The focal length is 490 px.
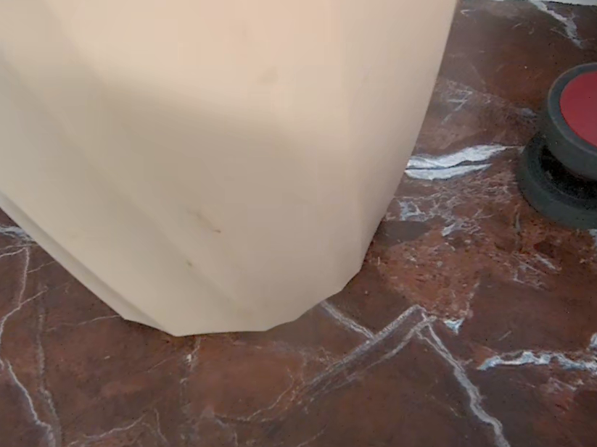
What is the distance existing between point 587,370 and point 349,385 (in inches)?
3.64

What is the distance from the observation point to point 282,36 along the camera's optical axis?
9.3 centimetres

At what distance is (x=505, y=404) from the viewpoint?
176 mm

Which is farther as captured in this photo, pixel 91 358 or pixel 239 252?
pixel 91 358

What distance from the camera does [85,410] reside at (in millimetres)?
184

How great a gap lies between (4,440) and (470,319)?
0.602 ft

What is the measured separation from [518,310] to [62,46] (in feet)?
0.61

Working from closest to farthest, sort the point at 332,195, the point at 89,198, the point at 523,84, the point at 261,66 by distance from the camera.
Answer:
the point at 261,66 → the point at 89,198 → the point at 332,195 → the point at 523,84

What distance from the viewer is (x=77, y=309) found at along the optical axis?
0.699 ft

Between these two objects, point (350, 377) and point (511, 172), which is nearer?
point (350, 377)

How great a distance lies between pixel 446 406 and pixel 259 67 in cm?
13.7

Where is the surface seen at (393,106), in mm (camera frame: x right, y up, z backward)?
(27, 30, -137)

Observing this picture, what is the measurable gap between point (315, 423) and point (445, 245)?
0.10 metres

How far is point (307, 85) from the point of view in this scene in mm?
105

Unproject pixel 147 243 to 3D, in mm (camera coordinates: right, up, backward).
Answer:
(-41, -5, -136)

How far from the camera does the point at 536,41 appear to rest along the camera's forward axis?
0.33 meters

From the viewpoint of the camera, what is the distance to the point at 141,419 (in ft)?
0.59

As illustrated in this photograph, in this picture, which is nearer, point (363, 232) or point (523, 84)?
point (363, 232)

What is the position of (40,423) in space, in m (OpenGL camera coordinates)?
(-0.095, -0.070, -0.182)

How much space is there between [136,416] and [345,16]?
0.15 metres

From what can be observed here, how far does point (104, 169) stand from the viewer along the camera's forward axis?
111 millimetres

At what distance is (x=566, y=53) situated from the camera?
32.1 centimetres

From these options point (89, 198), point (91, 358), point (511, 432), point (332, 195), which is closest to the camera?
point (89, 198)
